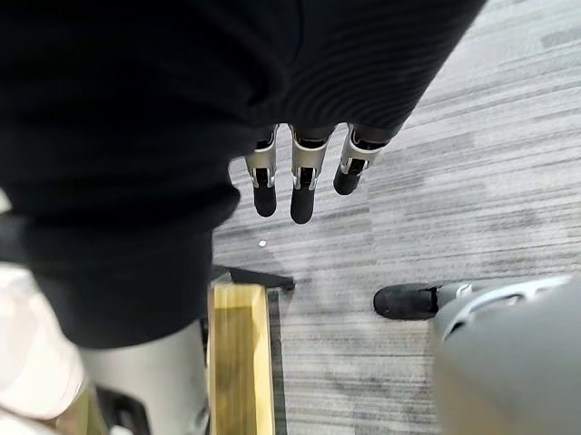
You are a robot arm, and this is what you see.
How far is the surface at (x=556, y=166) from where the picture was taken, in centimetres?
About 46 cm.
I want to know how far the surface at (x=365, y=229) is from the camera. Report lengths in centimetres.
About 55 cm.
Give me the depth of the surface at (x=397, y=173). Report lengths in centimetres.
About 55 cm.
What's the range from the camera to the surface at (x=404, y=325), in centimetres?
About 50 cm.
What's the distance from my viewpoint to the surface at (x=267, y=234), in centimetres?
About 63 cm.
What's the camera's distance to the surface at (x=475, y=66), in centimetres?
About 53 cm.
How much is the distance from the surface at (x=475, y=66) to the surface at (x=328, y=264), in centimetres?
About 49 cm.
What distance is the surface at (x=328, y=264) from the camera at, in centimetres?
About 56 cm.
